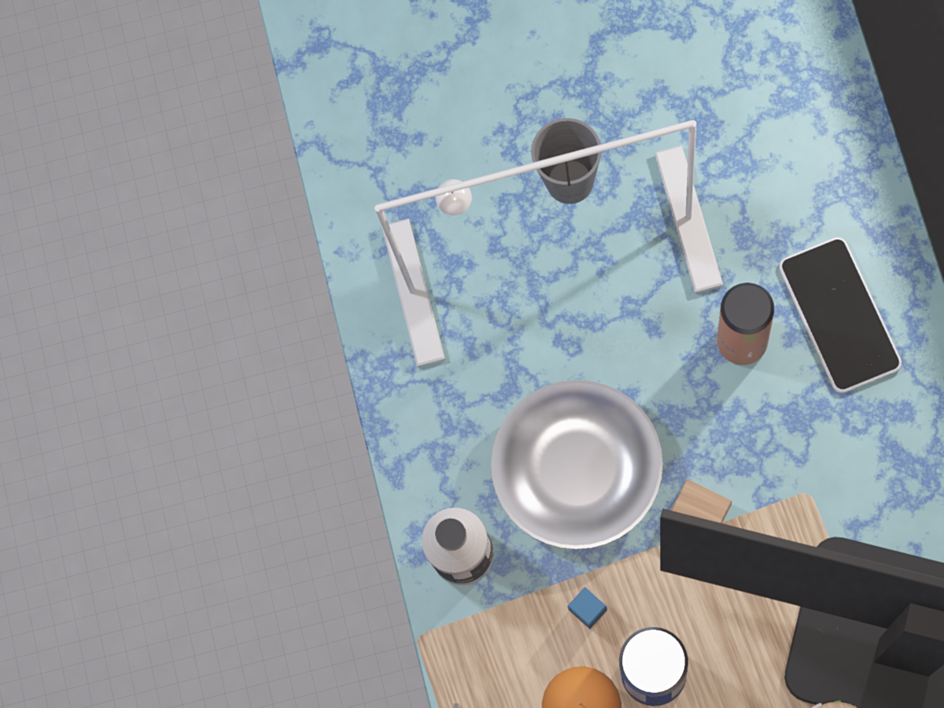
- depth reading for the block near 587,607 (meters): 2.1
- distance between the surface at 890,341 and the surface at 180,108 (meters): 1.4
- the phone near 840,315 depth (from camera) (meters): 2.2
